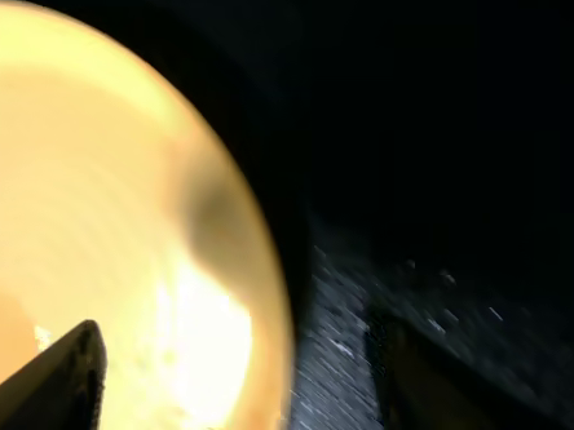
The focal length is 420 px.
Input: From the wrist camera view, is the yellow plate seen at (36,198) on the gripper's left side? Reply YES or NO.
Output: YES
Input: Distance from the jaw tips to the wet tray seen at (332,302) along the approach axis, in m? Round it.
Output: 0.02
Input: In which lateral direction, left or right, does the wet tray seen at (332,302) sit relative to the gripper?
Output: right
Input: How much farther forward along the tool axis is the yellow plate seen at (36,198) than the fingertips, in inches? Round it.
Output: 2
